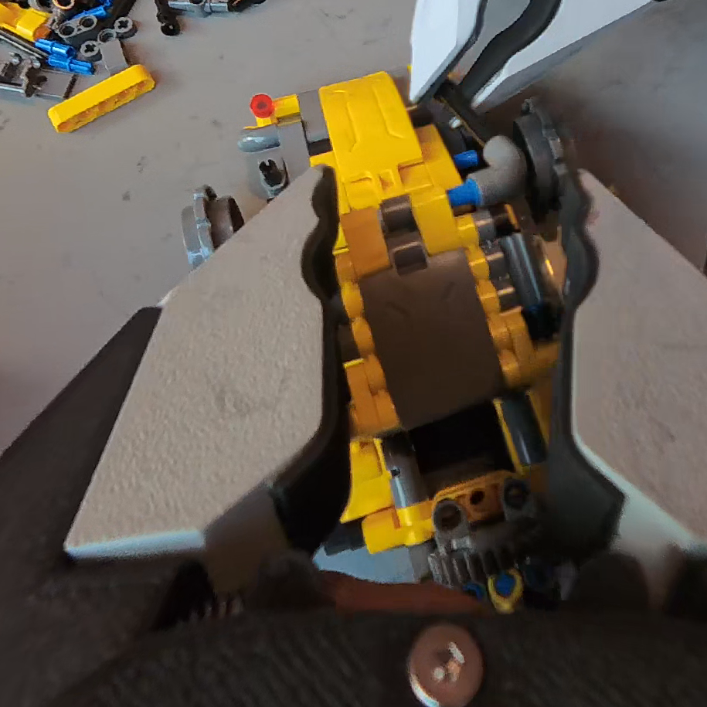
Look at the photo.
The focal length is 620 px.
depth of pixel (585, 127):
21.9cm
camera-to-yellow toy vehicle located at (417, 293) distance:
13.6cm
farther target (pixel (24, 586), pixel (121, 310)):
pixel (121, 310)
